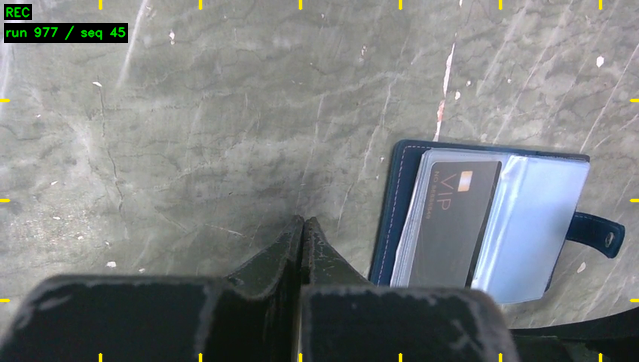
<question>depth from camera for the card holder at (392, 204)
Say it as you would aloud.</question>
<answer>seventeen centimetres</answer>
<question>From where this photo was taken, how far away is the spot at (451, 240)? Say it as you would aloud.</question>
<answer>nineteen centimetres</answer>
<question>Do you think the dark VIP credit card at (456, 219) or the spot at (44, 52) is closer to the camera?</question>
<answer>the spot at (44, 52)</answer>
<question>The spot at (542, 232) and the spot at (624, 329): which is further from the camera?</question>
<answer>the spot at (542, 232)</answer>
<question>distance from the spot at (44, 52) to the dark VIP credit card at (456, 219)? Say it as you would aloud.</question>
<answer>nineteen centimetres</answer>
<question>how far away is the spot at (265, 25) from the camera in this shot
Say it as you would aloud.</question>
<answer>twelve centimetres</answer>
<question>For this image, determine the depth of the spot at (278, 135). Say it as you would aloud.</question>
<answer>fourteen centimetres</answer>
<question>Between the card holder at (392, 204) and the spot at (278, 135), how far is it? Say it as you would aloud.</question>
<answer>seven centimetres</answer>
